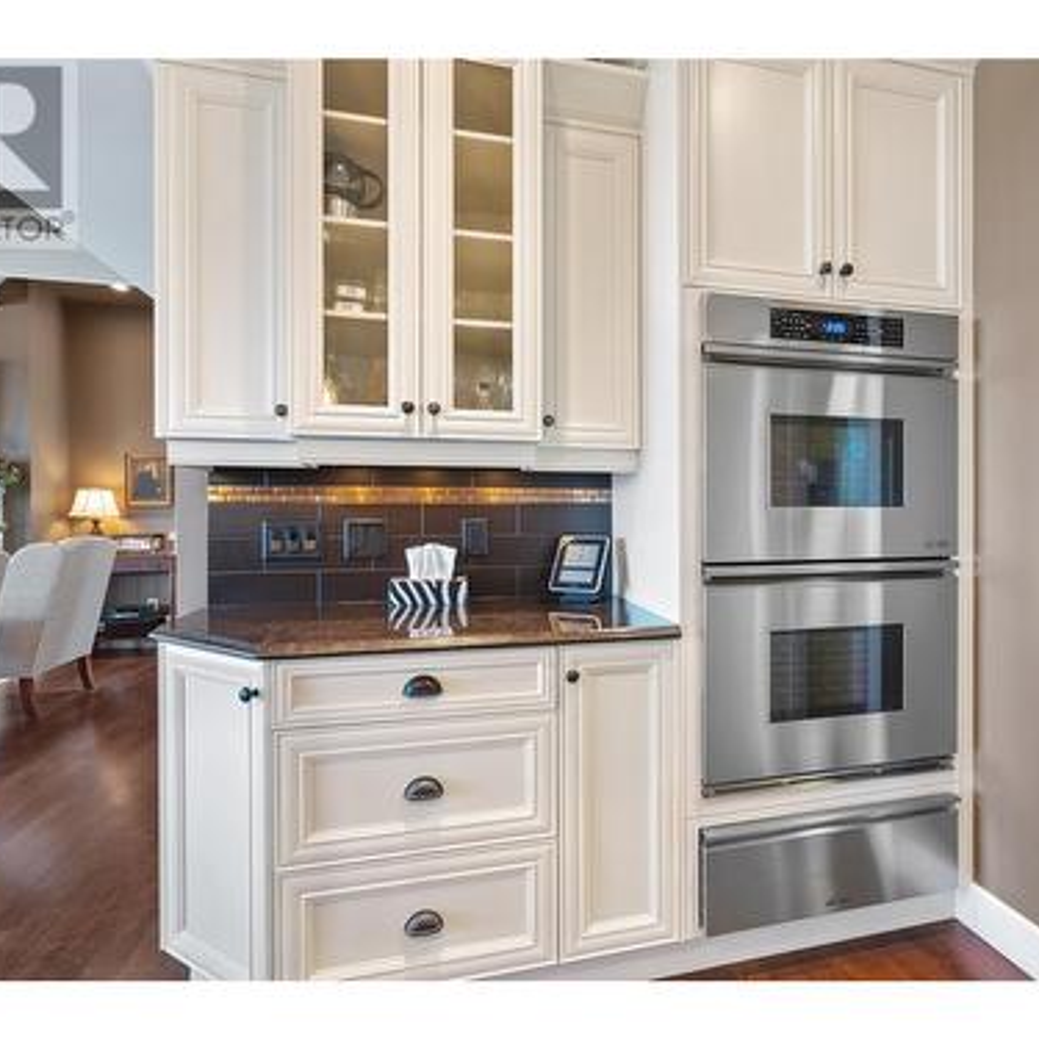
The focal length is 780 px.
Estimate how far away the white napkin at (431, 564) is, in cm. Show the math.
Opposite edges: (406, 561), (456, 561)
Physical size ≈ 14.1 cm
Apparent size = 456 − 406 = 50 px
Depth = focal length × physical size / apparent size = 780 × 14.1 / 50 = 220.0 cm
